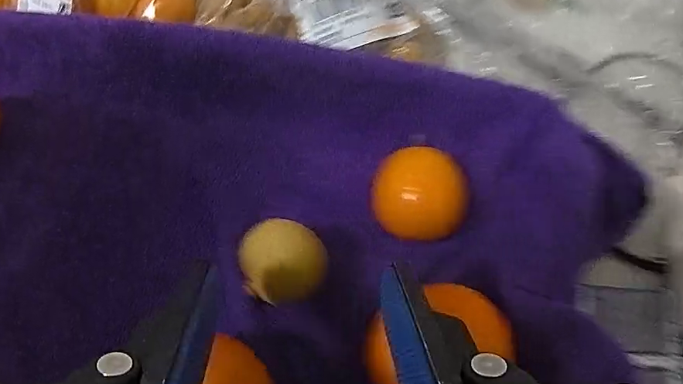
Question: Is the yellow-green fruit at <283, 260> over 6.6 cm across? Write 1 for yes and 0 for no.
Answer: 0

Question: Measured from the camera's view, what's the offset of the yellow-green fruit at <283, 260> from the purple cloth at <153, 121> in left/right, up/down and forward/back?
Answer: 5.9 cm to the right, 4.7 cm down, 5.7 cm back

